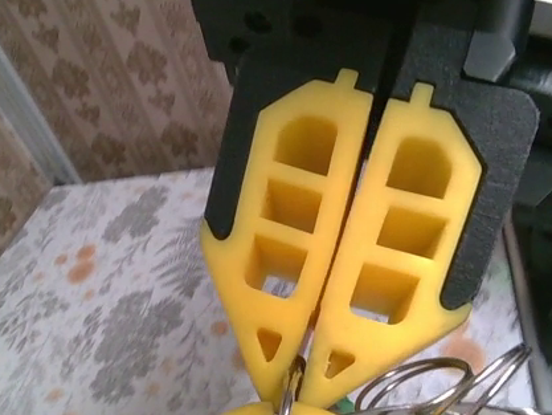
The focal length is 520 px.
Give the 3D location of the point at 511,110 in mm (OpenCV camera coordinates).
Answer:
(42, -17, 93)

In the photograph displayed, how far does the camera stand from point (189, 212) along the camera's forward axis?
739 mm

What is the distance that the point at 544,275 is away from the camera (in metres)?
0.473

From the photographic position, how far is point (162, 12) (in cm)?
73.5

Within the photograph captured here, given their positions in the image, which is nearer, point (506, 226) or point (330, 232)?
point (330, 232)

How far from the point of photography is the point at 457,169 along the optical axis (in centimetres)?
9.3

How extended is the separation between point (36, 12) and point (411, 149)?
0.818 metres

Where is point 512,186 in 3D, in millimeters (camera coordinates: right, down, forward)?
(42, -4, 92)

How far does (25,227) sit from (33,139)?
17.1 centimetres

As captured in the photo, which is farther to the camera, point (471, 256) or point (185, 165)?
point (185, 165)

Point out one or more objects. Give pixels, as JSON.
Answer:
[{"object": "keyring", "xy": [289, 393]}]

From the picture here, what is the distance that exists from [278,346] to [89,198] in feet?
2.647

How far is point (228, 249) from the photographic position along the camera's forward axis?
9.9 cm

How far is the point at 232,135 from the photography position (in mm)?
101

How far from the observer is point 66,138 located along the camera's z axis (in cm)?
91.7

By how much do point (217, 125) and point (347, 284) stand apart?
0.770 m

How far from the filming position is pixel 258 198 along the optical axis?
0.323ft

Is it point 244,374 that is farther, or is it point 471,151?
point 244,374
